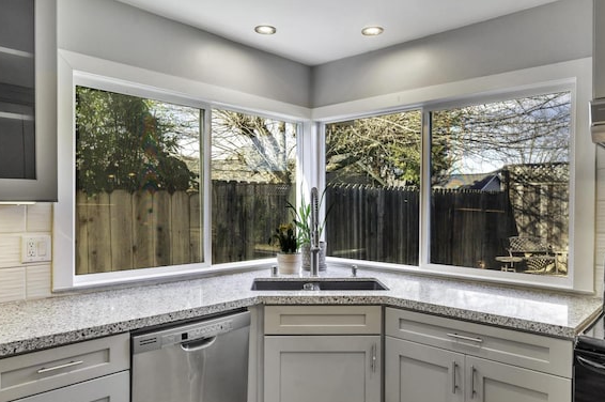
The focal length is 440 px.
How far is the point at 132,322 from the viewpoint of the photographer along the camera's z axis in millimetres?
1666

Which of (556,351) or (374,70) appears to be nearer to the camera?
(556,351)

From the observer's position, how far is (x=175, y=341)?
5.86ft

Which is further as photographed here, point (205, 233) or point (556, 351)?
point (205, 233)

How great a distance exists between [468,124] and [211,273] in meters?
1.77

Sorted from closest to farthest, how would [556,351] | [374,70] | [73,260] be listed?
[556,351] → [73,260] → [374,70]

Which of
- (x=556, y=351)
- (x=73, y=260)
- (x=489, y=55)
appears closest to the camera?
(x=556, y=351)

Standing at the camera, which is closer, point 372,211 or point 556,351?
point 556,351

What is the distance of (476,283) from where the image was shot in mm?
2494

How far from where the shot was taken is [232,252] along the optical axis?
9.49ft

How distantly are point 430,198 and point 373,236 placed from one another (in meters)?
0.50

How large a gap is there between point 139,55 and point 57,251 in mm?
1083

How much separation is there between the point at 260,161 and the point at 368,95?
0.86 metres

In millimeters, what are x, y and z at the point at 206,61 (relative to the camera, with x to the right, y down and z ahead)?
(-568, -826, 2624)

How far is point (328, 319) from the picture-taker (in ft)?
7.09

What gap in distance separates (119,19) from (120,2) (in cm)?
9

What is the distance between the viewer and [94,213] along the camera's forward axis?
2.22 m

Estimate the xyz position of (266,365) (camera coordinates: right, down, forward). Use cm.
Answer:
(-18, 80, 214)

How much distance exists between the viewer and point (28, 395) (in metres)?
1.41

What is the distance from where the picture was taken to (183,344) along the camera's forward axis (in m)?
1.83

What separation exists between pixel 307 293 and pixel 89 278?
1.09 meters

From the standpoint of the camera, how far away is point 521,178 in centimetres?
244

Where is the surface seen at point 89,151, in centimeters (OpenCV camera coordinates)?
(-107, -25, 220)
